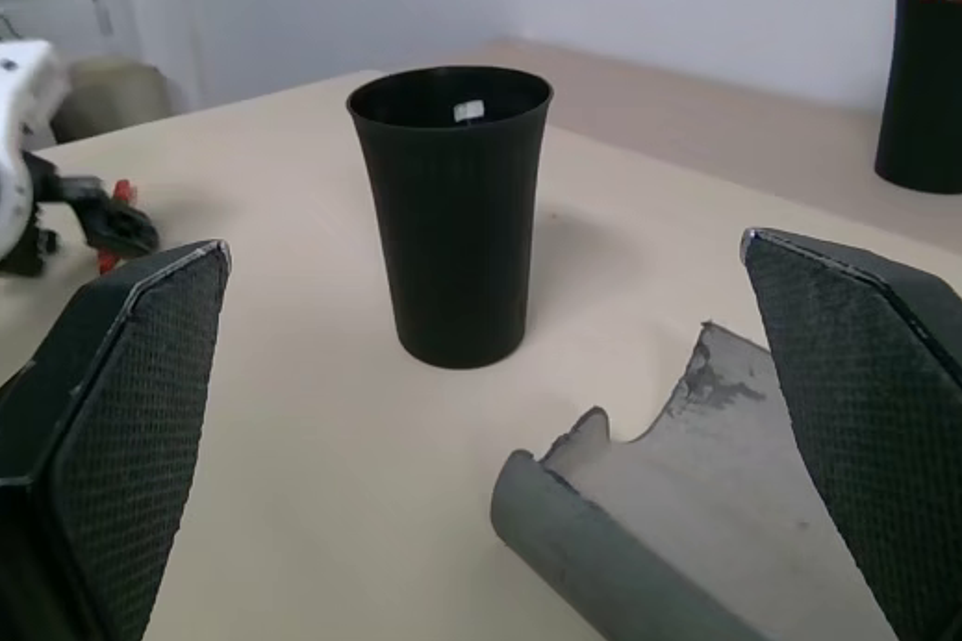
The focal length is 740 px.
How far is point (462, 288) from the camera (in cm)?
29.7
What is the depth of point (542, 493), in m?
0.213
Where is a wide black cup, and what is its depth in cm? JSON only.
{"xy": [458, 299], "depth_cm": 30.0}
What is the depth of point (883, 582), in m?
0.071
